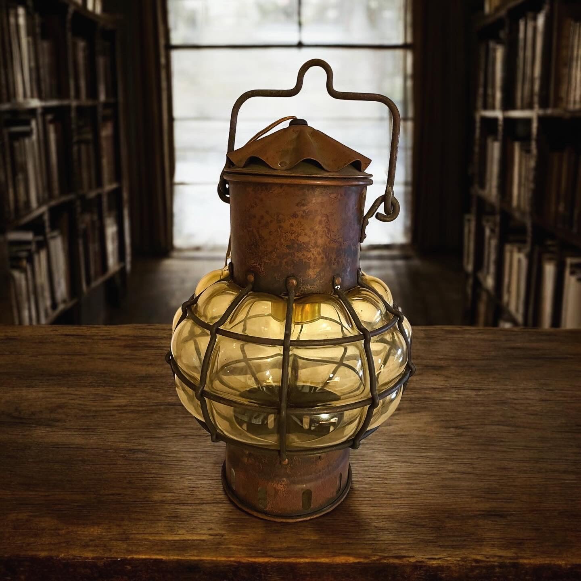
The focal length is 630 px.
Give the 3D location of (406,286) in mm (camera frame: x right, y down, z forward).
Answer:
(785, -29, 4273)

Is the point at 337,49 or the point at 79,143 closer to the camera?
the point at 79,143

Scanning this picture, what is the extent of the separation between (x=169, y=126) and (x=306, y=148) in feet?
15.3

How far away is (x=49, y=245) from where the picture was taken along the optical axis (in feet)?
9.19

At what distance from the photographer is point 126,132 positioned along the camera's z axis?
15.7 ft

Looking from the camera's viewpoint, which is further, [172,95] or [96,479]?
[172,95]

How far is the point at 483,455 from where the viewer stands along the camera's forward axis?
0.71 metres

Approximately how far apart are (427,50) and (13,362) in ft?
14.8

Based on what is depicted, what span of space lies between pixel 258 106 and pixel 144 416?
4444 mm

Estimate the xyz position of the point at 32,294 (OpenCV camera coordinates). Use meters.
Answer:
(-1.07, 0.02, 2.62)

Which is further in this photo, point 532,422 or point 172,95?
point 172,95

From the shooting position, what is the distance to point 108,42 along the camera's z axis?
3.96 metres

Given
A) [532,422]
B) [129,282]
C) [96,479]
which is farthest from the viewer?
[129,282]

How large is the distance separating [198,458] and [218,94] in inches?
182

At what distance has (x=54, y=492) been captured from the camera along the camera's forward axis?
0.63 m

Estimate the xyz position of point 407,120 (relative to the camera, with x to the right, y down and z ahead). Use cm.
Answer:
(93, -135, 497)

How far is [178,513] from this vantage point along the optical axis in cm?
60

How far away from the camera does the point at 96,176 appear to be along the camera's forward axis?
145 inches

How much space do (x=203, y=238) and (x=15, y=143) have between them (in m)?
2.70

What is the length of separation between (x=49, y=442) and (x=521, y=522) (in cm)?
51

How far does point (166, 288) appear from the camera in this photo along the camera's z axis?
14.0 feet

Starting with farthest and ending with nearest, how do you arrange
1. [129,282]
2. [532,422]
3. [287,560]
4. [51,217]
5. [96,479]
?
[129,282]
[51,217]
[532,422]
[96,479]
[287,560]

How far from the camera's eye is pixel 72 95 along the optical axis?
307 cm
